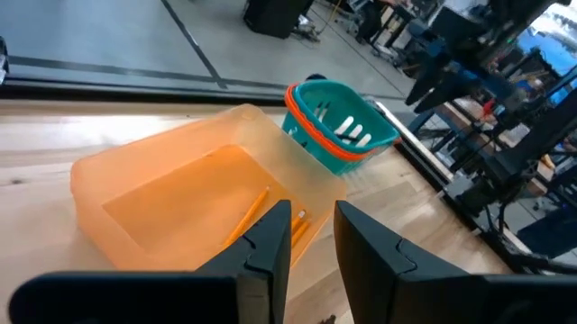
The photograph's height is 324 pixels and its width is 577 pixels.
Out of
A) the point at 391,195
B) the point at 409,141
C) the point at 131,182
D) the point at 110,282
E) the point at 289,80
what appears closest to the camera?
the point at 110,282

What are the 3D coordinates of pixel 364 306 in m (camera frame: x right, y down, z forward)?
(0.019, 0.036, 0.074)

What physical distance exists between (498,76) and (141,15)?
2.79 meters

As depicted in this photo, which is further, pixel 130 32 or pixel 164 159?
pixel 130 32

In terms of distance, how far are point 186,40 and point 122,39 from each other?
0.56 meters

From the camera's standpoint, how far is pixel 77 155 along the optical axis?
303 millimetres

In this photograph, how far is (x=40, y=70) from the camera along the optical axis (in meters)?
1.50

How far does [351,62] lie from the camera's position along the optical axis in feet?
14.90

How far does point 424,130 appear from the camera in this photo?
1968 millimetres

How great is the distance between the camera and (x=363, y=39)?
208.62 inches

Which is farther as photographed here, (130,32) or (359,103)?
(130,32)

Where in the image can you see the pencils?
(252, 212)

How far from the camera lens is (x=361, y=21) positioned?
5.24m

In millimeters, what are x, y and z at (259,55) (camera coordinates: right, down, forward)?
(-326, -1143, 3047)

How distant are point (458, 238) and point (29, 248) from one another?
26.33 inches

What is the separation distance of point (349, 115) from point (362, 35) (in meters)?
5.29

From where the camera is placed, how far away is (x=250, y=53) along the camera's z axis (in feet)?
9.73

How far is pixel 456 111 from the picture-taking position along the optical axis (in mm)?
1636
